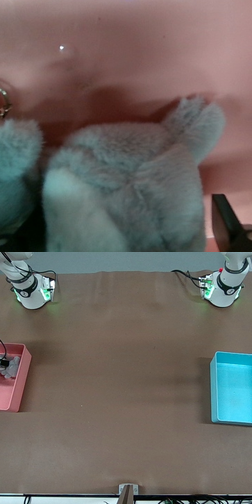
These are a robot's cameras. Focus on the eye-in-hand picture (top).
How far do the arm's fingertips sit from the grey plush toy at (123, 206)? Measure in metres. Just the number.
0.061

